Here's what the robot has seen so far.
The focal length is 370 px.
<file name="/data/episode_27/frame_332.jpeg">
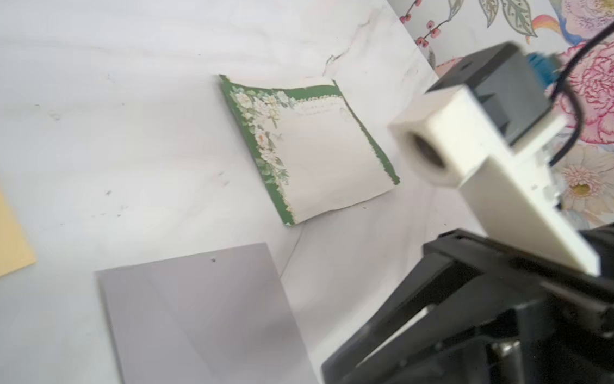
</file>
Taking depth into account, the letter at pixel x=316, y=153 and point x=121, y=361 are 8.9 inches apart.
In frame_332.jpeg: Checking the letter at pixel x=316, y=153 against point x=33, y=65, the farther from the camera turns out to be the letter at pixel x=316, y=153.
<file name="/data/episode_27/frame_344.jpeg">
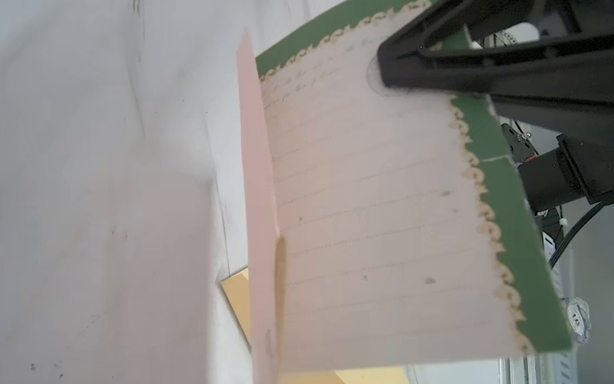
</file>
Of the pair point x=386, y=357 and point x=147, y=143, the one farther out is point x=147, y=143.
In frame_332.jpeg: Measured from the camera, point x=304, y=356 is 9.0 inches away.
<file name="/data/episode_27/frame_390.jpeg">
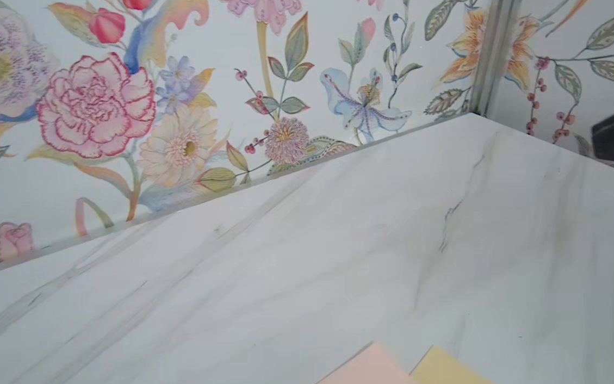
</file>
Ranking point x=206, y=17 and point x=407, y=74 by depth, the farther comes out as point x=407, y=74.
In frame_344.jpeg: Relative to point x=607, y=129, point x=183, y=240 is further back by 5.0 inches.
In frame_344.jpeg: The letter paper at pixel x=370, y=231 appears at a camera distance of 4.7 inches.
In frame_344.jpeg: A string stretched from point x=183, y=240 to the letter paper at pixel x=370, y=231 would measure 6.4 inches.
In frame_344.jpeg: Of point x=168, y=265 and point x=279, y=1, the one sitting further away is point x=279, y=1.
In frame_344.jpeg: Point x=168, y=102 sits 10.9 inches from the camera.
